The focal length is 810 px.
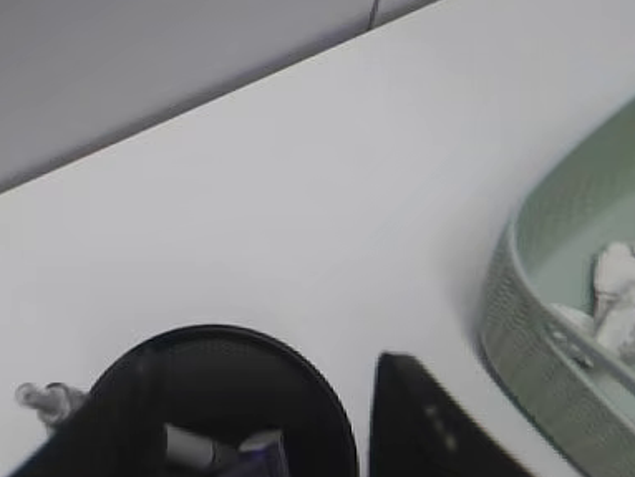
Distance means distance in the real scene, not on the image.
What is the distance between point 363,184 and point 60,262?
14.3 centimetres

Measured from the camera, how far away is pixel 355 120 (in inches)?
15.81

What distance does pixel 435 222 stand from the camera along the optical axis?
37.9 centimetres

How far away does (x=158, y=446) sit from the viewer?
11.0 cm

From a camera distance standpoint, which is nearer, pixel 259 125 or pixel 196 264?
pixel 196 264

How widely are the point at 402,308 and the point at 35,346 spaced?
6.06 inches

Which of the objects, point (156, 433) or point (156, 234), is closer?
point (156, 433)

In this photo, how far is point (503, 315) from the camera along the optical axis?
28.7cm

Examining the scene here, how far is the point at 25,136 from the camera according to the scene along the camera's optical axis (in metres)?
0.345

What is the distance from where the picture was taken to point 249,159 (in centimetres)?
38.3

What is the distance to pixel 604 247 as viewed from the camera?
1.241 feet

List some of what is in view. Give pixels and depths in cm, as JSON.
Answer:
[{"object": "pen holder", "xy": [216, 464], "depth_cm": 23.8}]

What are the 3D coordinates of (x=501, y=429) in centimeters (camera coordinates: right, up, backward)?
(7.2, -7.5, -33.7)

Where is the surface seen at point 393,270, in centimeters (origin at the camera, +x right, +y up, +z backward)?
(3.3, -1.4, -36.4)

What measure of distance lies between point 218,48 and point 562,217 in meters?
0.170

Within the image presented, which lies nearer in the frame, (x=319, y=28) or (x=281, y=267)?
(x=281, y=267)

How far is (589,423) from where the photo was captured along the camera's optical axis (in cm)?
27.7

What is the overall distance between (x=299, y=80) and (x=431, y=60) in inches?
2.82
